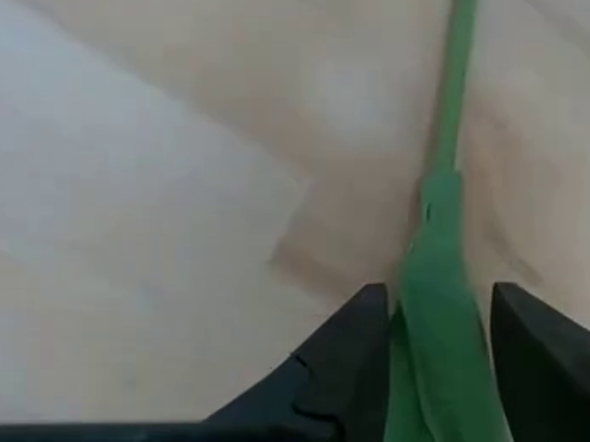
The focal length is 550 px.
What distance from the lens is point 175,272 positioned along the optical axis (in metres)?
0.121

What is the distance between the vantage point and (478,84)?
115mm

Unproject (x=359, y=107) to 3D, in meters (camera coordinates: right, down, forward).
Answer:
(0.014, -0.024, 0.117)

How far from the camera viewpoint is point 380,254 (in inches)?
4.67

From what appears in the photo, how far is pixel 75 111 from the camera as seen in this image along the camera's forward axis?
12.0 centimetres

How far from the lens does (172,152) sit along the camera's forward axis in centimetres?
12.0

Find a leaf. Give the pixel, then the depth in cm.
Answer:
[436, 274], 11.0 cm

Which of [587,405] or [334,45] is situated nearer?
[587,405]

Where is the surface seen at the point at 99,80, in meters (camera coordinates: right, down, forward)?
(-0.039, -0.029, 0.119)

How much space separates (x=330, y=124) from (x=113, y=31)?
0.048m

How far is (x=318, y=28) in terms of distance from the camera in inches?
4.57

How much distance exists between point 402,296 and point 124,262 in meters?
0.058

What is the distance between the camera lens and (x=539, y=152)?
0.115 metres

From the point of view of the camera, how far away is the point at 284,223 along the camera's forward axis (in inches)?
4.70

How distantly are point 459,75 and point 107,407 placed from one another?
10.3 centimetres
